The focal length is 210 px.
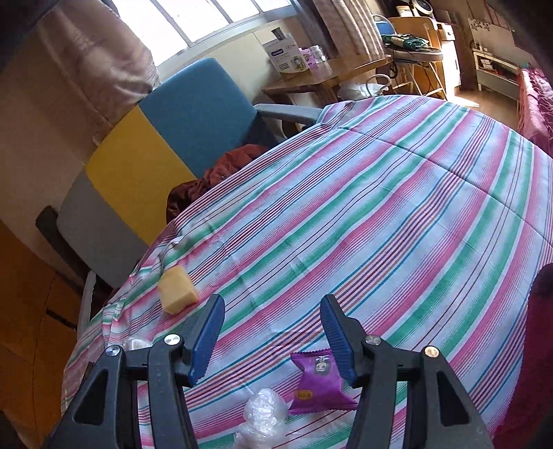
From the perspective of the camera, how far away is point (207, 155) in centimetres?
78.9

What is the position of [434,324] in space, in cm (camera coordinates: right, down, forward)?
(14.8, 7.5, 14.0)

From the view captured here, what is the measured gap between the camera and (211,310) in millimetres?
99

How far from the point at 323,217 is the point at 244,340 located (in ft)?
0.613

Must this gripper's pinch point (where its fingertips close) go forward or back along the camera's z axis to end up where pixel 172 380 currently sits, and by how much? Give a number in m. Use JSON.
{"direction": "back", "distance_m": 0.077}

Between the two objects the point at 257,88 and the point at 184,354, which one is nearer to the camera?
the point at 184,354

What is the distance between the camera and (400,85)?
1069mm

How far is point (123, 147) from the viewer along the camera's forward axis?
661 mm

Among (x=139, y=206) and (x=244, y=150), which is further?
(x=139, y=206)

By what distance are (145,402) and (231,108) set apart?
37.50 inches

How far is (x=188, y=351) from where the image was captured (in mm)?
69

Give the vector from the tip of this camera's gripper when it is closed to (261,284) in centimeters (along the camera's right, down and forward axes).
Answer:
(-1.5, 1.8, 13.7)

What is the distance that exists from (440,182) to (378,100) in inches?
13.78

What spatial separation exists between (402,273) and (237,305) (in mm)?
200

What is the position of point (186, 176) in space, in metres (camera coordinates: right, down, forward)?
(-0.352, -0.269, 0.800)

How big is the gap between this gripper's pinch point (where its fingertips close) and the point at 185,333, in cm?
6.2

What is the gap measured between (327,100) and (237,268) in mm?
713

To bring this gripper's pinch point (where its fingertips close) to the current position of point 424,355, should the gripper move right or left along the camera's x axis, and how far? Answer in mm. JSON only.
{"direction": "right", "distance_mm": 60}

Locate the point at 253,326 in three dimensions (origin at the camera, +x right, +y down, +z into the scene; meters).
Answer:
(-0.021, 0.100, 0.234)

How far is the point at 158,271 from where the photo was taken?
0.375 m

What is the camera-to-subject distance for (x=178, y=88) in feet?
2.098

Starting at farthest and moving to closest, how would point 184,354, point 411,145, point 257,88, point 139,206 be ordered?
1. point 257,88
2. point 139,206
3. point 411,145
4. point 184,354

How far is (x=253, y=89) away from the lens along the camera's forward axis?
967 millimetres

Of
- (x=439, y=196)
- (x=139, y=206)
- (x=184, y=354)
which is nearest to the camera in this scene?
(x=184, y=354)

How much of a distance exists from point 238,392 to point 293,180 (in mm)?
328

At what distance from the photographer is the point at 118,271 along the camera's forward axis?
874 millimetres
